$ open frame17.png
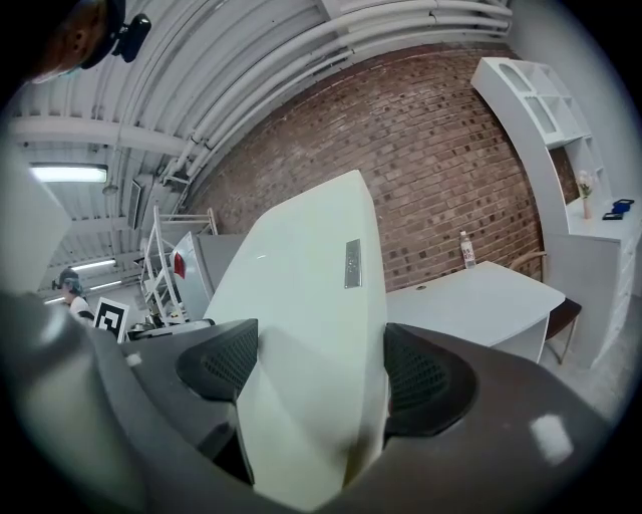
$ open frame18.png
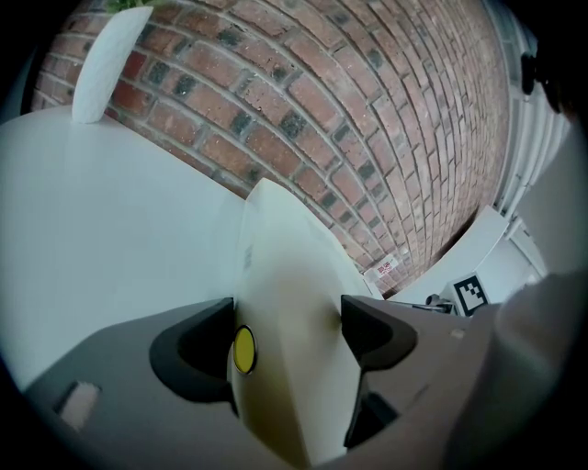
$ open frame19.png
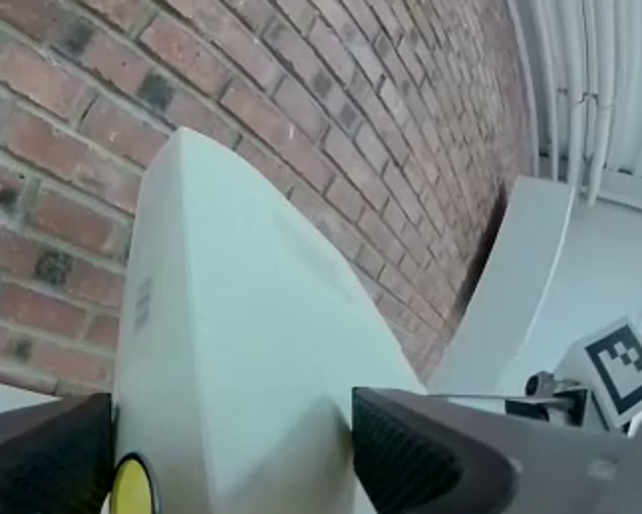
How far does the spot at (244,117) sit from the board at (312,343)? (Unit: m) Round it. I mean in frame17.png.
1.69 m
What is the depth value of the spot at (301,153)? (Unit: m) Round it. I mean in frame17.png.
1.06 m
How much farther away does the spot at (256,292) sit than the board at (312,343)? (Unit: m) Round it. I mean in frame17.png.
0.04 m
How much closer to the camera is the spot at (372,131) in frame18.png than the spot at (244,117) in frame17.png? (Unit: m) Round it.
0.77 m
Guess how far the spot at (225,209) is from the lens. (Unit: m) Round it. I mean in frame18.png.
0.21 m
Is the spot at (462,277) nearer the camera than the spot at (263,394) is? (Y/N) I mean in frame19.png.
N
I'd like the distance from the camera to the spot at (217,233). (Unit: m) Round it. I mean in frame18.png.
0.17 m
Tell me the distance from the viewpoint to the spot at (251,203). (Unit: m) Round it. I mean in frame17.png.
1.31 m
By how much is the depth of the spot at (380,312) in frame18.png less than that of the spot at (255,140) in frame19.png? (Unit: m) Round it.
0.32 m
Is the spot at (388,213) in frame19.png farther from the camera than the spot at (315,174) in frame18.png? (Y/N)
Y
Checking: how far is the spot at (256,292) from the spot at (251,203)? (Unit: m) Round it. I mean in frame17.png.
1.41 m
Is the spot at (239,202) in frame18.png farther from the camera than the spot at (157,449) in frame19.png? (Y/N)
Y
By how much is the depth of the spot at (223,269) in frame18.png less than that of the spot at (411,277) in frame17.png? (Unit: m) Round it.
0.74 m
